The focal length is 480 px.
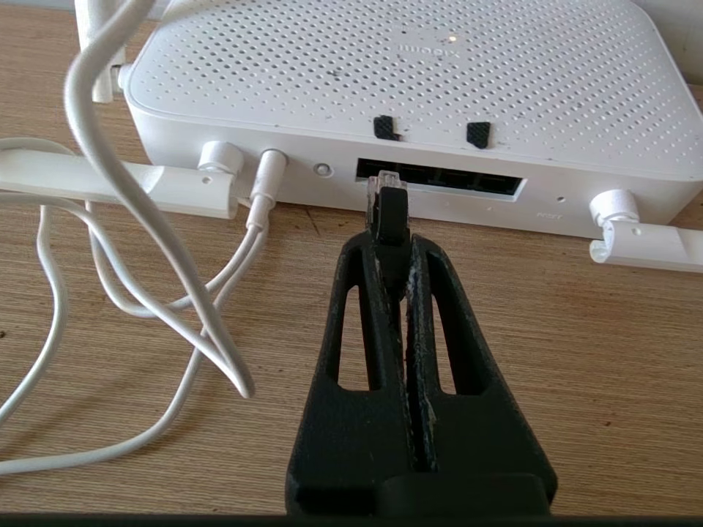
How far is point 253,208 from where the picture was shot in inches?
5.95

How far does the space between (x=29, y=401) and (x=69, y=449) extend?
0.066 feet

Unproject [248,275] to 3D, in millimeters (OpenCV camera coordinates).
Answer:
(-36, 4, 167)

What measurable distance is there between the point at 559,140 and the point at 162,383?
153 mm

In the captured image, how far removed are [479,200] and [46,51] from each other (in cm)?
21.9

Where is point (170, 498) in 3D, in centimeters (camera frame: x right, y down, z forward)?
(-4.9, 6.3, 12.5)

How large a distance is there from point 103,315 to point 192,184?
0.052 metres

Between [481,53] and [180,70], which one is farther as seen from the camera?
[481,53]

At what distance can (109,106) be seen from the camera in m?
0.211

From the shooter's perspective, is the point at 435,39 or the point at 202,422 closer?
the point at 202,422

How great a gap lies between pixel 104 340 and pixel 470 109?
0.146 meters

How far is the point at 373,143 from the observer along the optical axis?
0.158 metres

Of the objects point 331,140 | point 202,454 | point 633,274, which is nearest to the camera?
point 202,454

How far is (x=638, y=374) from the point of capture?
0.513ft

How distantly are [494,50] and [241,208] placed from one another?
119mm

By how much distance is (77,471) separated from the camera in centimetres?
12.7

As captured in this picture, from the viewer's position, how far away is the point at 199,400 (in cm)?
14.1

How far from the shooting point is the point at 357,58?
0.587ft

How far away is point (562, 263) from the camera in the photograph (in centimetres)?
18.1

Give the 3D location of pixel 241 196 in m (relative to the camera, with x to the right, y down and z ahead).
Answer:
(-0.042, -0.025, 0.179)

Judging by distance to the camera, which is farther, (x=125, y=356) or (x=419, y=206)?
(x=419, y=206)

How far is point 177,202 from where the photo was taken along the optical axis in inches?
5.92

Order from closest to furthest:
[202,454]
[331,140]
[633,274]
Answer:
1. [202,454]
2. [331,140]
3. [633,274]
